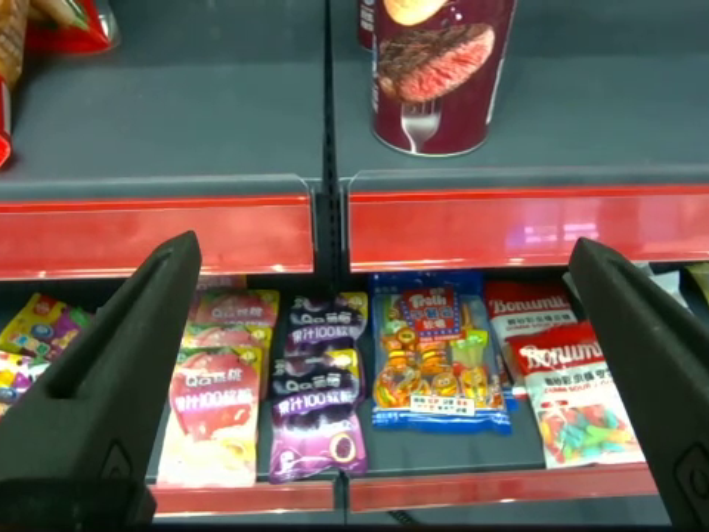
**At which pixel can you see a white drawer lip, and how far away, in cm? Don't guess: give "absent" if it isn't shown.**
absent

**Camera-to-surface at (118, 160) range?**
24.5cm or so.

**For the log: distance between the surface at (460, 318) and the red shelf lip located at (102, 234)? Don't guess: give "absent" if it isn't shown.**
My estimate is 48.0cm.

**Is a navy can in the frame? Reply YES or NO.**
NO.

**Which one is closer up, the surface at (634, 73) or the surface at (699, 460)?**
The surface at (699, 460) sits closer.

